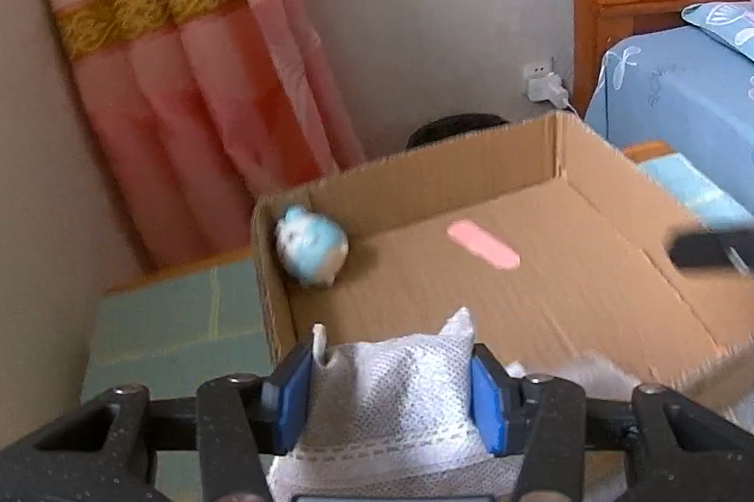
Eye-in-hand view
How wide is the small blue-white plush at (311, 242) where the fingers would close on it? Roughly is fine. A grasp on the small blue-white plush at (311, 242) requires a jaw opening of about 5 centimeters.
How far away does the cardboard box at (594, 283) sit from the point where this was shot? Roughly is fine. From the lens, the cardboard box at (594, 283) is about 33 centimeters away.
